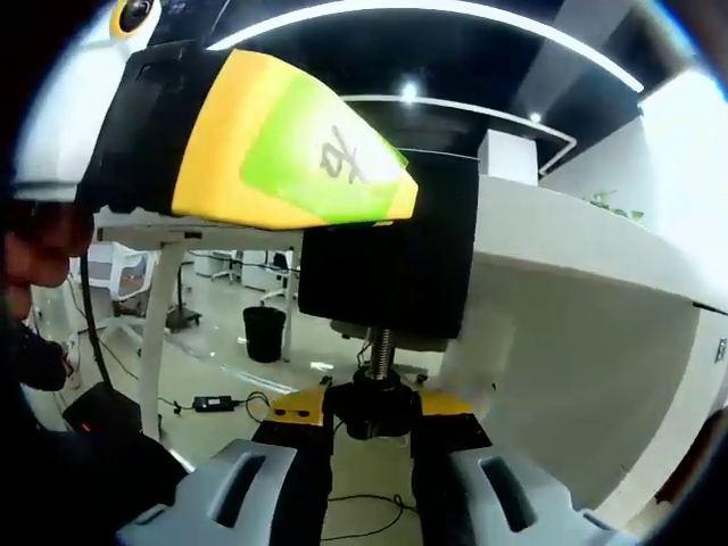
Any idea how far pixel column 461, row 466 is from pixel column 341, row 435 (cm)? ~94.5 cm
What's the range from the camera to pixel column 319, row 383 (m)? It's 1.145 m away.
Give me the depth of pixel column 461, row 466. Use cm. It's about 4.7 cm away.
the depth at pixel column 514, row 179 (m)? Maybe 2.631 m.
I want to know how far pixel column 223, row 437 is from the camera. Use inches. Roughly 23.0 in.
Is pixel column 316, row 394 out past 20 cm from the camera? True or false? false
